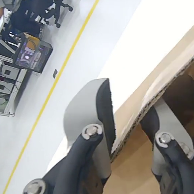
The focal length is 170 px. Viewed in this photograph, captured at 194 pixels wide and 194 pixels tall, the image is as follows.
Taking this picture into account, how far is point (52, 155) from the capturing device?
6.683 ft

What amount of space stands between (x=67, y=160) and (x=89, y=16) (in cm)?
229.1

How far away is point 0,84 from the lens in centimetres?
328.1

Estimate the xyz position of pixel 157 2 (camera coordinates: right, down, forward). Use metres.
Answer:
(0.162, -0.257, 0.444)

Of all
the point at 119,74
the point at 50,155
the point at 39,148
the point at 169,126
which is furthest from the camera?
the point at 39,148

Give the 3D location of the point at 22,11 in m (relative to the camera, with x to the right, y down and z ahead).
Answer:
(-1.282, -1.483, 3.211)

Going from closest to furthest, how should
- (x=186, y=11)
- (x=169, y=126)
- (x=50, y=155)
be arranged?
(x=169, y=126) → (x=186, y=11) → (x=50, y=155)

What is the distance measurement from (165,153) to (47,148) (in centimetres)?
226.0

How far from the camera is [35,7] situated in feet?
9.001

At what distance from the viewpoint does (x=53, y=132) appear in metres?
2.144

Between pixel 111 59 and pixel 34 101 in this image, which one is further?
pixel 34 101

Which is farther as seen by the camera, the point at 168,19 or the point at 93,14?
the point at 93,14

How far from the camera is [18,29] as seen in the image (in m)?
3.282

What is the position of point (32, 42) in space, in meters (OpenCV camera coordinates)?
(-0.947, -0.807, 2.767)

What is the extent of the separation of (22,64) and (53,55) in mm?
520

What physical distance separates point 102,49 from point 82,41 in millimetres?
476

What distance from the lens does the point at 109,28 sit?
5.719 ft

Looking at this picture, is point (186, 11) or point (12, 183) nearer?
point (186, 11)

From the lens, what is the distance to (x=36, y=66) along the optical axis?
2.907 m

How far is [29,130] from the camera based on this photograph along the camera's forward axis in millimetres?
2777

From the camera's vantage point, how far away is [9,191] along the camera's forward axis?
2.872 meters

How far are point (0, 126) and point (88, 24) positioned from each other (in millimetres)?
3276

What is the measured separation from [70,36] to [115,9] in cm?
91.1
